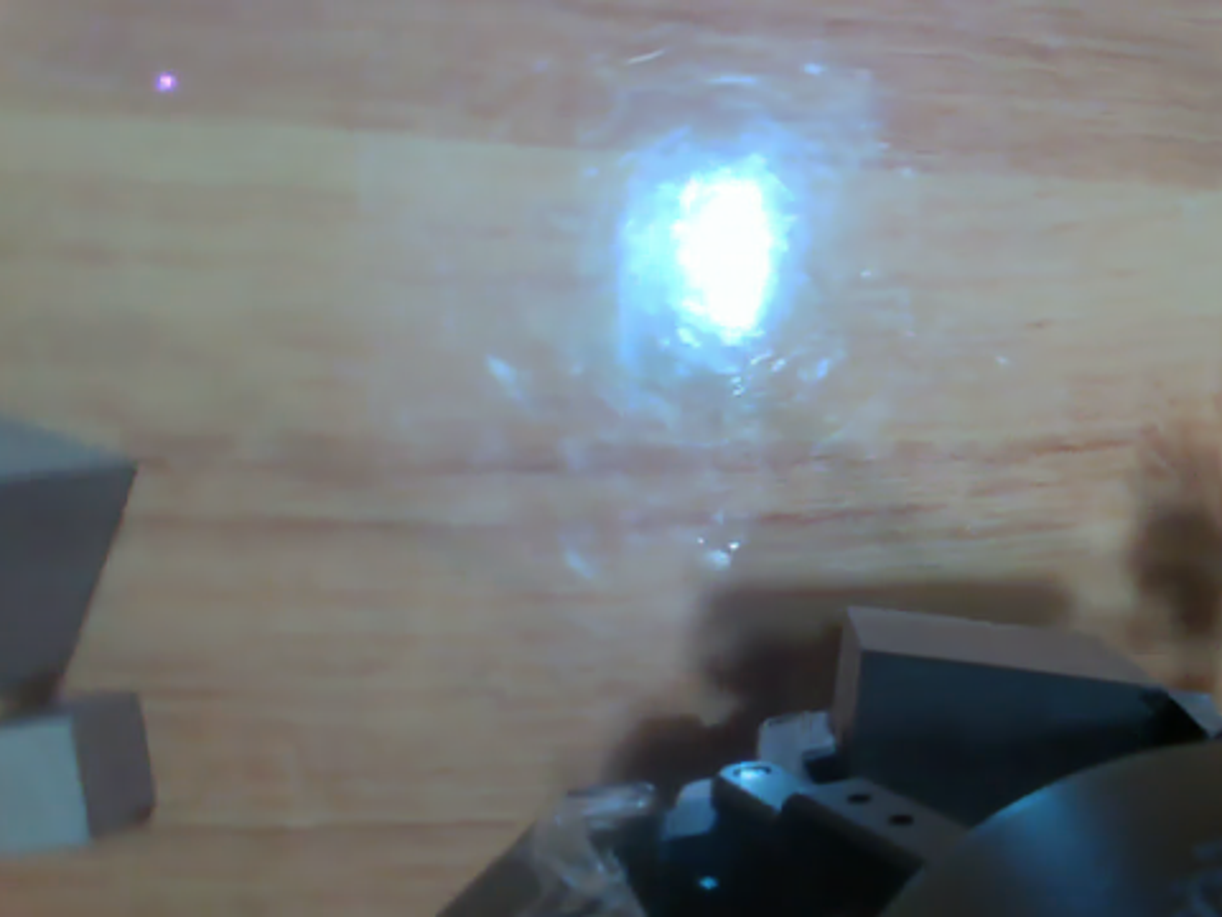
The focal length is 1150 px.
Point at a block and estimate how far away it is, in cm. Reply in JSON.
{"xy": [52, 767], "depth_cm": 26.3}
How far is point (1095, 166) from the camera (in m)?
0.300
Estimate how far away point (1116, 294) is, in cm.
30.2
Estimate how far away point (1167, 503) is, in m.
0.305
